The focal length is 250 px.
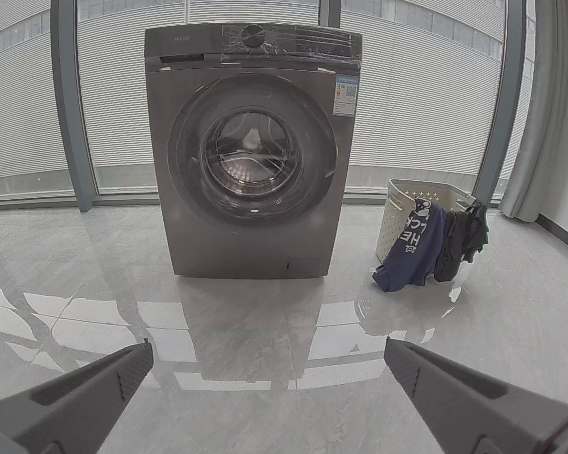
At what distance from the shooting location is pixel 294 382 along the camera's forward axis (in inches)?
23.31

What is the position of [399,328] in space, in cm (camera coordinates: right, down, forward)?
(39.2, 33.9, 76.3)

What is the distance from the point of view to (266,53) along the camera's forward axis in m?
0.545

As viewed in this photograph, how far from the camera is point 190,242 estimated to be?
81.4 centimetres

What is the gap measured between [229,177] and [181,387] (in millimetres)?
609

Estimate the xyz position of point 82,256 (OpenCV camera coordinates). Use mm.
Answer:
(-928, 145, 929)

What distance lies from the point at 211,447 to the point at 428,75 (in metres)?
2.059

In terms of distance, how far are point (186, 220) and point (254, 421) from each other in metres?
0.611

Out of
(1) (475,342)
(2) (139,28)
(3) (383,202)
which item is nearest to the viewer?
(1) (475,342)

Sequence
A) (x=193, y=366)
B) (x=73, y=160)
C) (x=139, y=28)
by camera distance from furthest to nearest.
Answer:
(x=73, y=160) > (x=139, y=28) > (x=193, y=366)

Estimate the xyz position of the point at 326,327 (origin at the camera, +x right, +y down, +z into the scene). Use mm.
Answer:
(138, 321, 763)

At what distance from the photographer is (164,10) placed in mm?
954

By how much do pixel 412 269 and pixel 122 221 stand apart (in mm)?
1458

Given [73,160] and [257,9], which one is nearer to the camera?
[257,9]

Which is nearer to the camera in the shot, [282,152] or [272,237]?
[282,152]

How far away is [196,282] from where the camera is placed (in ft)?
2.904

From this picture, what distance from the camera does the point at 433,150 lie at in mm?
1607

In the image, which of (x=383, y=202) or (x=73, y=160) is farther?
(x=383, y=202)

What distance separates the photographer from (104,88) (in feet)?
3.594

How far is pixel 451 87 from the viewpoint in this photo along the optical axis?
4.547ft

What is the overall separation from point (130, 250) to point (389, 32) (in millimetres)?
1872

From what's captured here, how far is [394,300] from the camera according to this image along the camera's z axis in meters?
0.879

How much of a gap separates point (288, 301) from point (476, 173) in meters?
1.960
